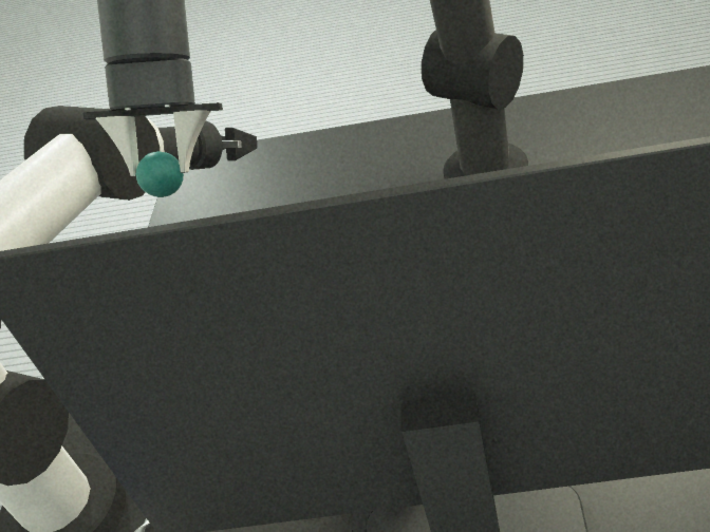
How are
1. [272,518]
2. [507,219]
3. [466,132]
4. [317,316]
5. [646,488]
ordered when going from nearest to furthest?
[507,219]
[317,316]
[272,518]
[646,488]
[466,132]

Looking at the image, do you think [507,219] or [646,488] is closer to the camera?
[507,219]

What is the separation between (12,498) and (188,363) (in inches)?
15.34

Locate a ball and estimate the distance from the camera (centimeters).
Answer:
[160, 174], 70.4 centimeters

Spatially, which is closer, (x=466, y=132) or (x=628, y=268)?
(x=628, y=268)

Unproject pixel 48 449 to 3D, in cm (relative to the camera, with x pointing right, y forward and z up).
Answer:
(-30.0, 81.8, -17.9)

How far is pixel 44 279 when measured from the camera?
0.52 m

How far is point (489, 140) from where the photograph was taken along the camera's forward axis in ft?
3.72

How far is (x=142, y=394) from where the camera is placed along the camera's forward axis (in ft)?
1.94

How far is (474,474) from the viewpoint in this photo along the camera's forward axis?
24.16 inches

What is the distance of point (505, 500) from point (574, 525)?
0.236 feet

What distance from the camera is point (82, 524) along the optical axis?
0.88 metres

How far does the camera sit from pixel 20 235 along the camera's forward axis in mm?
802

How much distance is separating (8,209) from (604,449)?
0.59 metres

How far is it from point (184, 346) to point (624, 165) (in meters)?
0.31

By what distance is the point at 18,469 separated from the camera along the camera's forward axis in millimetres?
787

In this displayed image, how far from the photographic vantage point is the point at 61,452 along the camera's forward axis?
869 millimetres

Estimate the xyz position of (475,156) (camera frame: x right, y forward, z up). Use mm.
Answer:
(172, 1153, 156)
